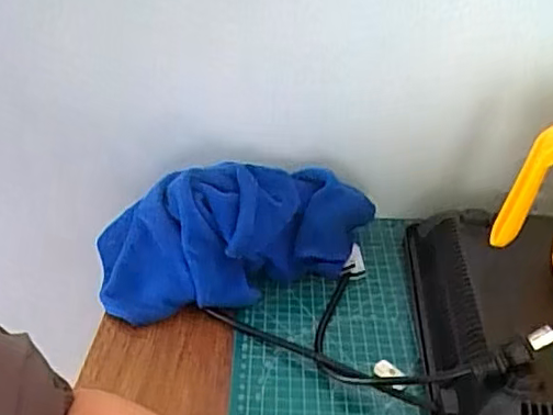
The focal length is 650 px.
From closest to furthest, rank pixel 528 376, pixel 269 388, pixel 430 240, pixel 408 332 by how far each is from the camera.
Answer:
pixel 528 376, pixel 269 388, pixel 408 332, pixel 430 240

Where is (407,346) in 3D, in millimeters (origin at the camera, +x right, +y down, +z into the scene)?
(104, 111, 521)

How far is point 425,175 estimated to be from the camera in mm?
656

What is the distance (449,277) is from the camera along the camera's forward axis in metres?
0.55

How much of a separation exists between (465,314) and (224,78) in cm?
26.7

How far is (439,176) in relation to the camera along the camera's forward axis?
0.66 metres

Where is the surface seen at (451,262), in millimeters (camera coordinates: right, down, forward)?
(146, 47, 554)

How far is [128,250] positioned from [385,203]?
11.28 inches

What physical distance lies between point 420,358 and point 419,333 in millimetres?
23

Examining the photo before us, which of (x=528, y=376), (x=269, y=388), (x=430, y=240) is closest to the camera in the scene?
(x=528, y=376)

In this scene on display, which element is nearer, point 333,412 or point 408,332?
point 333,412

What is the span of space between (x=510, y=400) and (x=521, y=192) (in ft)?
0.48

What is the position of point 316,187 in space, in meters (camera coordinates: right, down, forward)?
(0.035, -0.018, 0.575)

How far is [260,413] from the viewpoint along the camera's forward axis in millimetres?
456

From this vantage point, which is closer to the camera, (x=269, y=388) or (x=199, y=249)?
(x=269, y=388)

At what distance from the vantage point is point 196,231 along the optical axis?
538 millimetres

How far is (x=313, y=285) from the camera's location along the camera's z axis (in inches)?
22.37

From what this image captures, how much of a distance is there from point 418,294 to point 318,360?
0.391ft

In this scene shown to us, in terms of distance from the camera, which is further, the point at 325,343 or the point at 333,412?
the point at 325,343

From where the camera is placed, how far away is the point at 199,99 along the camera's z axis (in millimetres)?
590

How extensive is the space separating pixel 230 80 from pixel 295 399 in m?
0.25

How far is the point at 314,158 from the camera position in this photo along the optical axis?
63.6 cm

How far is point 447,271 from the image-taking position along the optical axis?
1.809 feet
